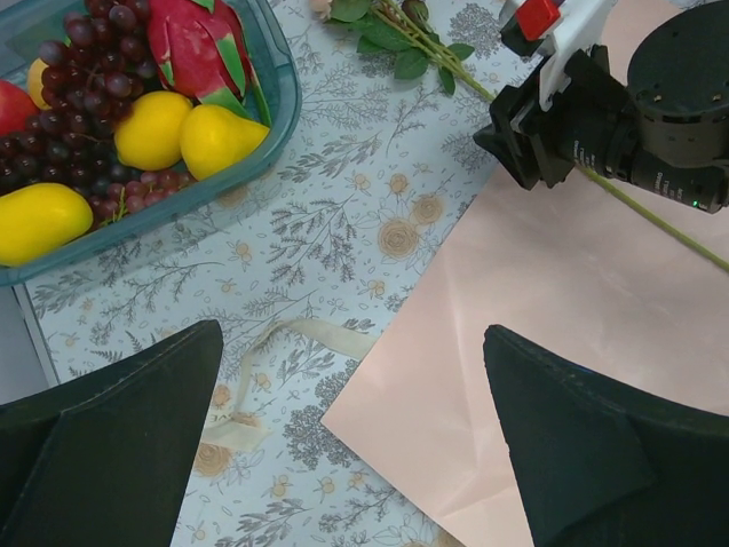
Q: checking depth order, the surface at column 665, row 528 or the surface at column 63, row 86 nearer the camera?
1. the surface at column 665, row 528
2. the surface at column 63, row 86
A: 1
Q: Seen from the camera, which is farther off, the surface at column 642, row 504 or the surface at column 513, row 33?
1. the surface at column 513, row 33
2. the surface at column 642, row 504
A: 1
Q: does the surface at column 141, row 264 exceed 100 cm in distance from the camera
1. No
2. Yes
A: 1
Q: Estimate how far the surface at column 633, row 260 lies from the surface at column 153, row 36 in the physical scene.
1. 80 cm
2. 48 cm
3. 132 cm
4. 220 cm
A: 2
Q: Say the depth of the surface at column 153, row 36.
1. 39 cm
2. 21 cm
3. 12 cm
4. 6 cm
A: 1
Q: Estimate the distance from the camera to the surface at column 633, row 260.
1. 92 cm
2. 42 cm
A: 2
